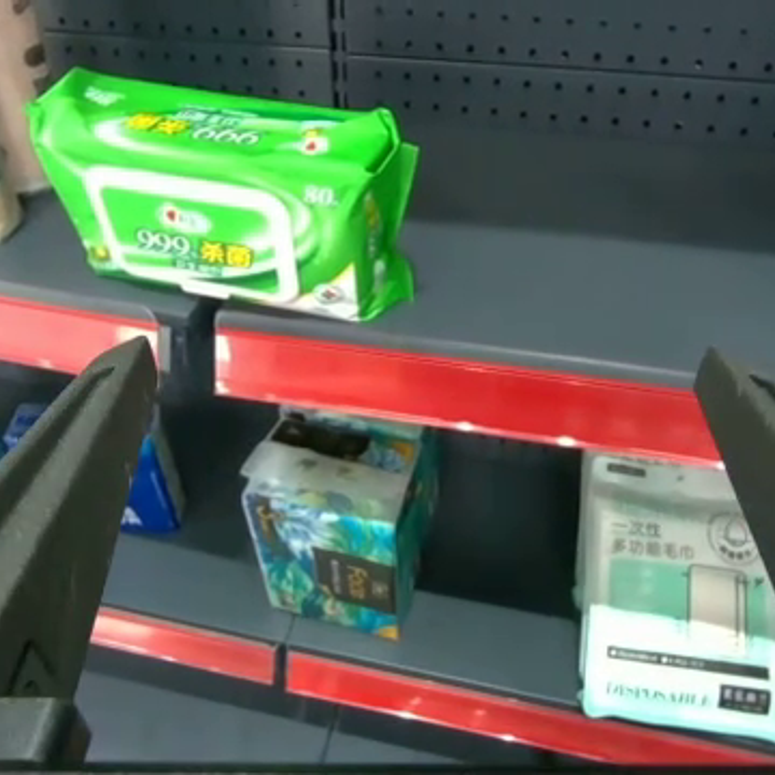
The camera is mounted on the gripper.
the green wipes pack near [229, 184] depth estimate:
35cm.
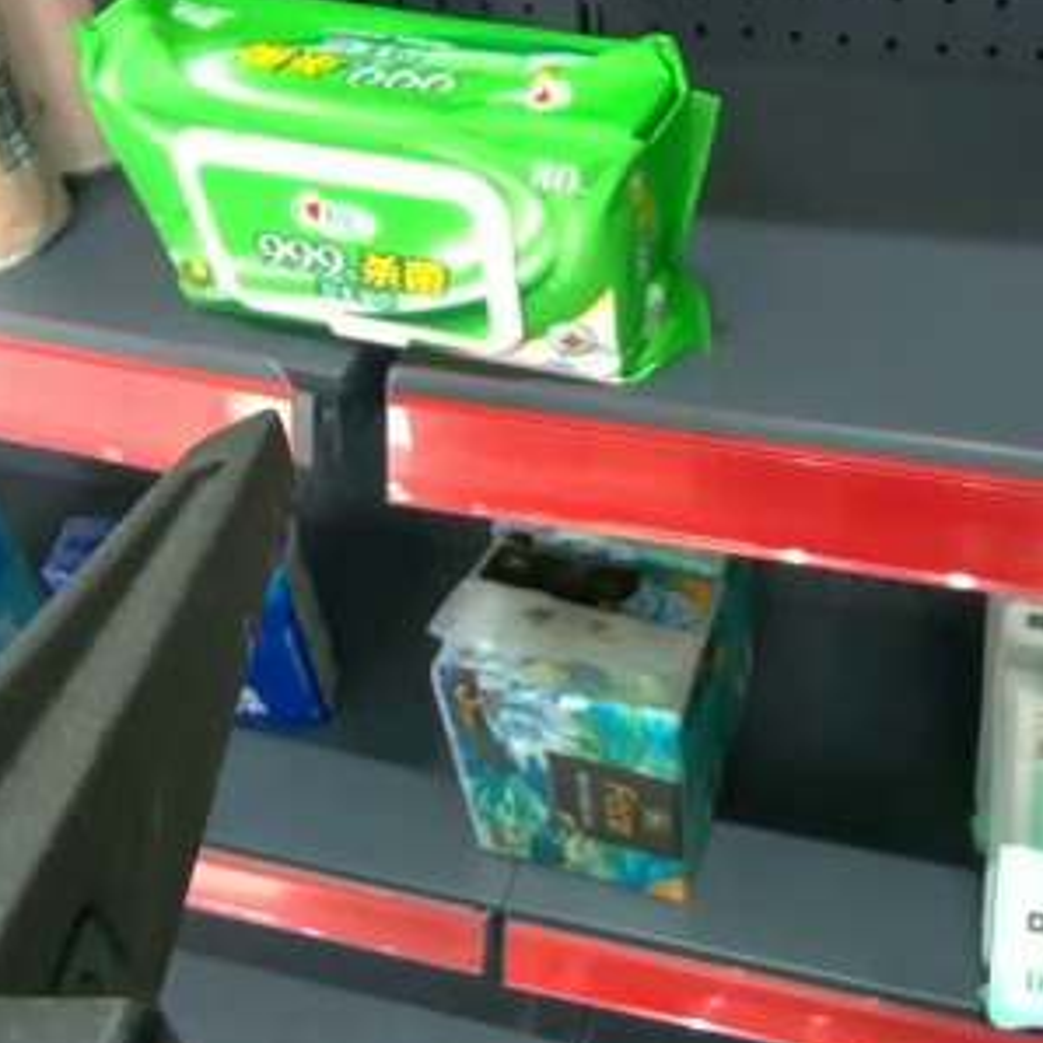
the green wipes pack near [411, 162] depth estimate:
35cm.
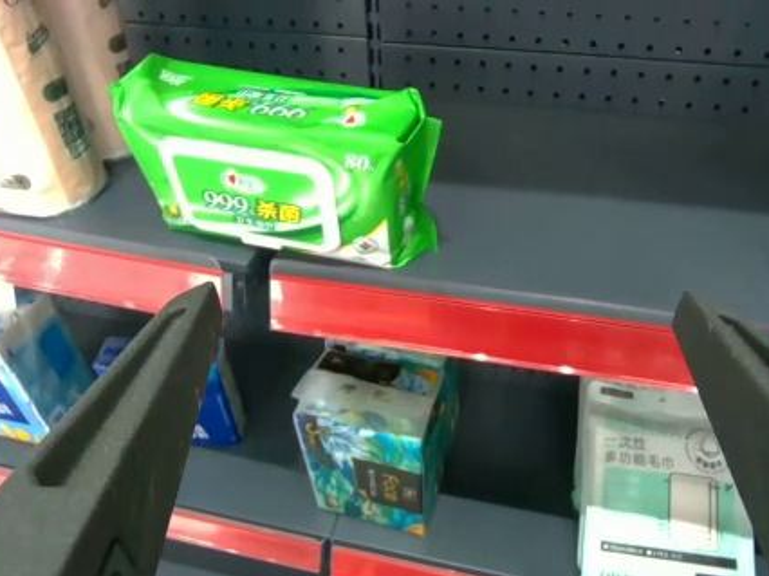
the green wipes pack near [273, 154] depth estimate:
35cm.
